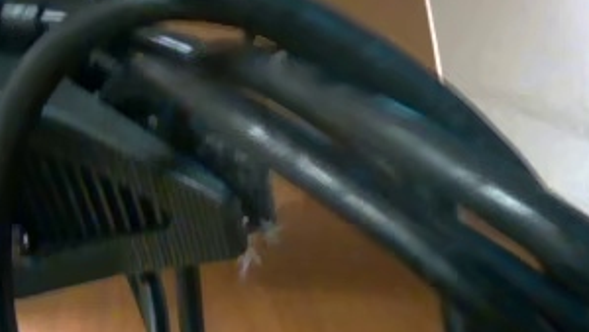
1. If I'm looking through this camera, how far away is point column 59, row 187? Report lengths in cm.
14 centimeters
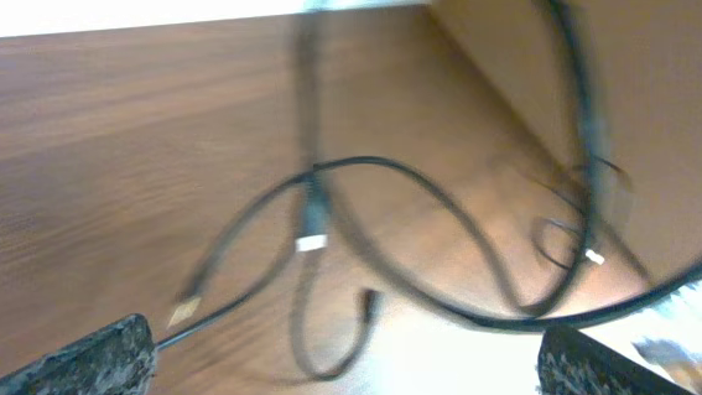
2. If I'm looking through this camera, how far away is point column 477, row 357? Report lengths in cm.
52 centimeters
